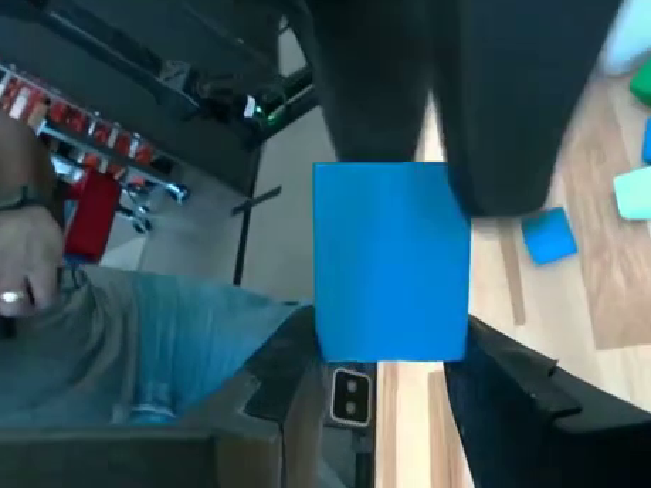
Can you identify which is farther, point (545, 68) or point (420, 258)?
point (420, 258)

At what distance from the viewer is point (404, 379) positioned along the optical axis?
0.39 metres

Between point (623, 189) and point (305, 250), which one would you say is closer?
point (623, 189)

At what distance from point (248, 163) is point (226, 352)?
1.77 meters

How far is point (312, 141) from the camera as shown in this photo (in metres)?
2.26

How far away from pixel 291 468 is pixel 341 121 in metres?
0.08

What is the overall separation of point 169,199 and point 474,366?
3412mm

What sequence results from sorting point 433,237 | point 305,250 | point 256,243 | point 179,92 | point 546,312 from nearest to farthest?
point 433,237 → point 546,312 → point 179,92 → point 305,250 → point 256,243

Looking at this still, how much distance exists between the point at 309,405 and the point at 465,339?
3.2 centimetres

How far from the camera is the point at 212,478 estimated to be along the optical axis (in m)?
0.04

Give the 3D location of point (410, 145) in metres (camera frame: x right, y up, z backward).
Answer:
(0.022, 0.025, -0.117)

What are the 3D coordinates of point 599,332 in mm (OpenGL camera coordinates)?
(180, -58, -295)

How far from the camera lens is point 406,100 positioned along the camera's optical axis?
0.385 ft

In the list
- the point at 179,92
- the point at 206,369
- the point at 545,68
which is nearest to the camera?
the point at 545,68

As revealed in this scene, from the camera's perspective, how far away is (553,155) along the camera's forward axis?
6.9 cm

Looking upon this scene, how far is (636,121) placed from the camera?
32.9cm

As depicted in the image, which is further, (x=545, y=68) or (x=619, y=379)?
(x=619, y=379)

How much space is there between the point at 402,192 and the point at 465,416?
0.04 m

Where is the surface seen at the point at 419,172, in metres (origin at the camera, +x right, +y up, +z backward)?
(0.017, 0.013, -0.085)

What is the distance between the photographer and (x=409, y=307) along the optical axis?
0.09 m

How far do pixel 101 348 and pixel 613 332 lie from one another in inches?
27.71

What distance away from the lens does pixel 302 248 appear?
197.6cm

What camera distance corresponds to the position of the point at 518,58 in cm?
6.2
